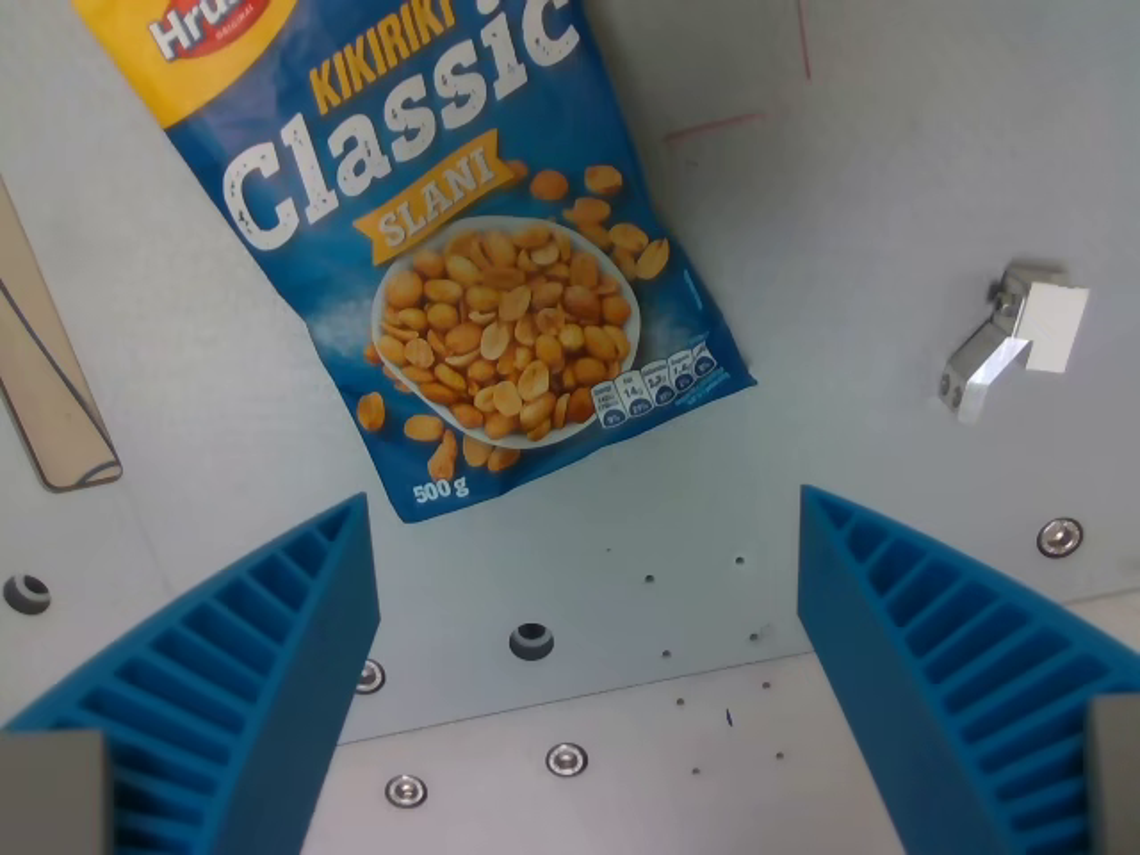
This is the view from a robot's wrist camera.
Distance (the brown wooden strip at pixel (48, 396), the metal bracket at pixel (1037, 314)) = 0.351 m
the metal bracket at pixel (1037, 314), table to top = 0.020 m
